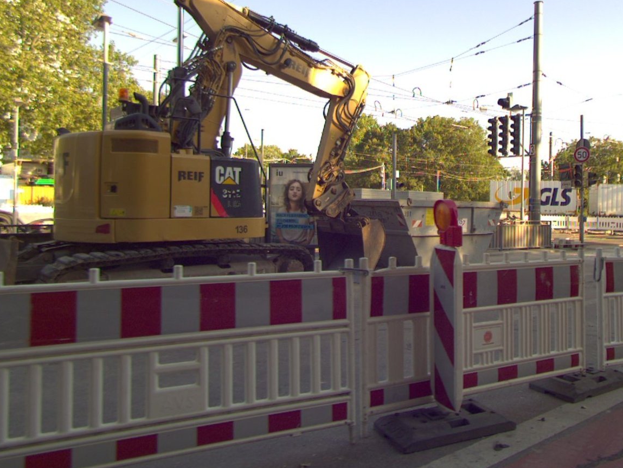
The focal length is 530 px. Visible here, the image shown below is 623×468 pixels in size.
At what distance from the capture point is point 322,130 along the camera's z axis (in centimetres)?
980

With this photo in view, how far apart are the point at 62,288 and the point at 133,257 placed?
0.94 meters

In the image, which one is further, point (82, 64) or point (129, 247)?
point (82, 64)

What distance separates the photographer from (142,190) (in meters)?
6.98

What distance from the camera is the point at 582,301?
752 cm

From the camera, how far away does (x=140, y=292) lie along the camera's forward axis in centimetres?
716

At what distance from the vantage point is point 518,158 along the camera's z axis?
55.2 feet

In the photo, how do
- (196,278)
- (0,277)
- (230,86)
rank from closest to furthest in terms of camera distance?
(0,277) → (196,278) → (230,86)

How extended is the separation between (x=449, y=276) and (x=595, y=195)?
47245 mm

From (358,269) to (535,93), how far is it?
1135 centimetres

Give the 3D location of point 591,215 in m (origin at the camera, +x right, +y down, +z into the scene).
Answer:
(21.57, -1.36, 39.09)

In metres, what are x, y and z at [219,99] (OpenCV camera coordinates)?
(-1.43, -2.02, 8.46)

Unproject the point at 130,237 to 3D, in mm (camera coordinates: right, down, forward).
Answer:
(-2450, 39, 7667)

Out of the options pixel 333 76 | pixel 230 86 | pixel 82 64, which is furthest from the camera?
pixel 82 64

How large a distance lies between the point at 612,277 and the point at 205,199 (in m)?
5.13

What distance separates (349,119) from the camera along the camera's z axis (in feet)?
33.2

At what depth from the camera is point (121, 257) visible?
7.33m

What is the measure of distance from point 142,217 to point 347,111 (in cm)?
456

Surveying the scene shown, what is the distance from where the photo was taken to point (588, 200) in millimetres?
44296

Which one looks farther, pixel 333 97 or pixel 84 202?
pixel 333 97

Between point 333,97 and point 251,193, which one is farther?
point 333,97

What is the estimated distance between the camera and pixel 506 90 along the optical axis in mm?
18382

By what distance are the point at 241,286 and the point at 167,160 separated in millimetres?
2056
